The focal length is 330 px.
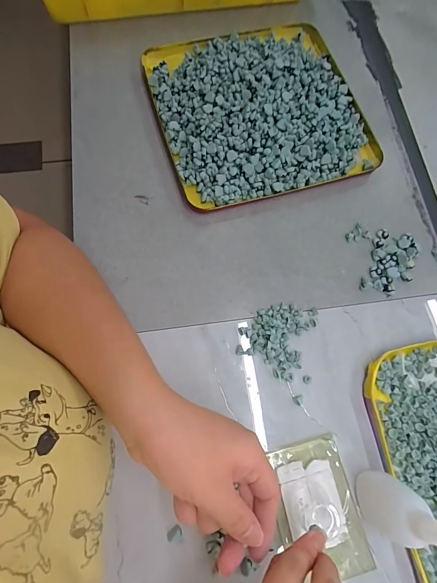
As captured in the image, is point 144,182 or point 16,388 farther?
point 144,182

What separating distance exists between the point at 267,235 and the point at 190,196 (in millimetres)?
94

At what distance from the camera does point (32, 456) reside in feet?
0.610

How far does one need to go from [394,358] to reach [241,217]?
0.213 m

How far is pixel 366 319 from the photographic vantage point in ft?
1.107

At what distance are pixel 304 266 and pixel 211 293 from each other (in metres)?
0.105

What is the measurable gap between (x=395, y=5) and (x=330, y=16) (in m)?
0.087

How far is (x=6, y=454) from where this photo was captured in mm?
174

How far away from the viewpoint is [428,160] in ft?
1.319

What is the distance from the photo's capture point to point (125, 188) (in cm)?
37.0

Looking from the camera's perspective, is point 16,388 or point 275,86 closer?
point 16,388

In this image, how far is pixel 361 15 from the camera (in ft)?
1.495

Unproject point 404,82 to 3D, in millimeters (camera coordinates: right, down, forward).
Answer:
(248, -277, 432)

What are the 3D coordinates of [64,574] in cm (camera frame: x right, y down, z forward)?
(-9.0, 16.6, 19.1)

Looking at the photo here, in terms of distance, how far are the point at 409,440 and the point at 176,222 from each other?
1.018 feet

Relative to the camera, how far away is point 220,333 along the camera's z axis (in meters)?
0.324

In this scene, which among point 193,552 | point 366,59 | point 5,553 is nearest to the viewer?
point 5,553

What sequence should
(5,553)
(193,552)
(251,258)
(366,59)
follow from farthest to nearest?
(366,59)
(251,258)
(193,552)
(5,553)

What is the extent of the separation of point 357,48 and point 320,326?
393 millimetres

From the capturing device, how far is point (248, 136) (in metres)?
0.361

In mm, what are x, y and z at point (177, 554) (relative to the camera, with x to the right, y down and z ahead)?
(-34, 218, 270)

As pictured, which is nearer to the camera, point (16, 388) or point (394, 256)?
point (16, 388)

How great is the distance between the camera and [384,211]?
37.0 centimetres
